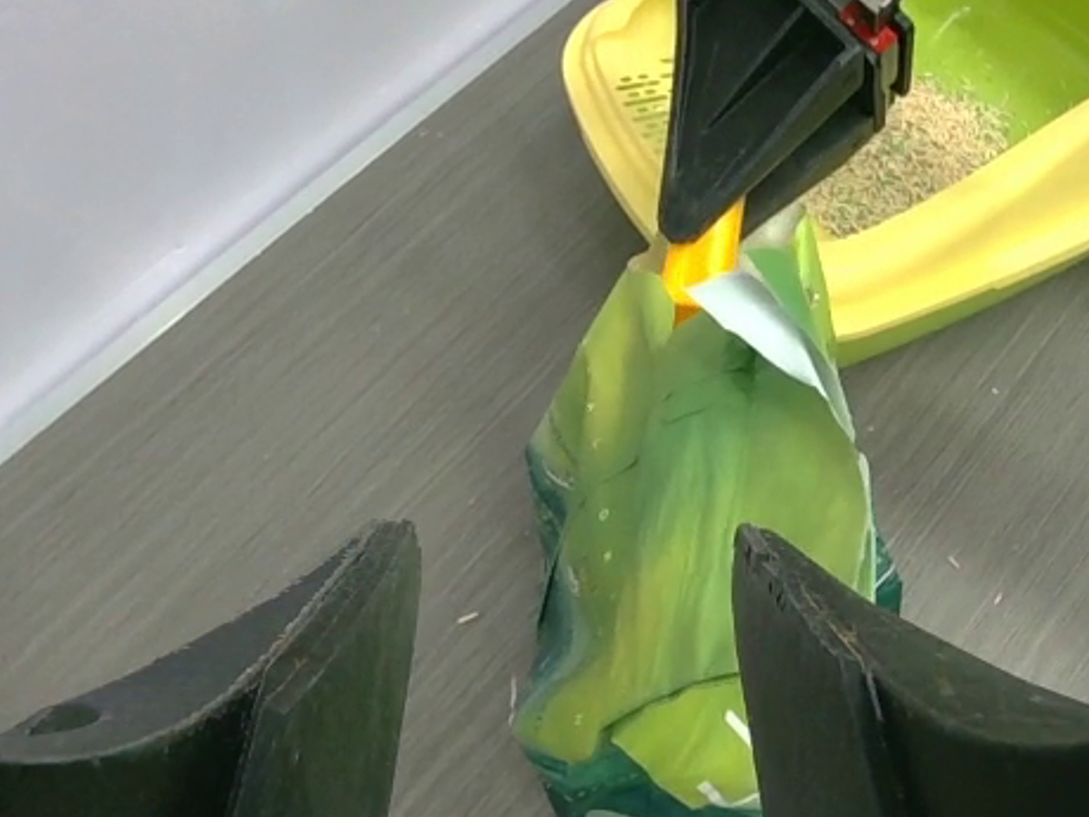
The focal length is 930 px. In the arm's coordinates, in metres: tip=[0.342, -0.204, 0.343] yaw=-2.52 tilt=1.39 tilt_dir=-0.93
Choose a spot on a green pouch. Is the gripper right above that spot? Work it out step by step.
Green pouch: pixel (704, 425)
Going straight down, the gripper lands at: (626, 704)
Error right in the image: about 0.025 m
Error up in the image: about 0.071 m
Image right, in the arm's axes = (cos(yaw), sin(yaw)) = (cos(-2.52), sin(-2.52)) = (-0.813, -0.582)
Image up, in the arm's axes = (-sin(yaw), cos(yaw)) = (0.582, -0.813)
Move = error right * image right + error up * image up = 0.025 * (-0.813, -0.582) + 0.071 * (0.582, -0.813) = (0.021, -0.072) m
New position = tip + move = (0.342, -0.204) + (0.021, -0.072) = (0.363, -0.276) m
Distance to move = sqrt(0.021^2 + (-0.072)^2) = 0.075 m
Lined up (within 0.02 m)? 0.075 >= 0.02, so no
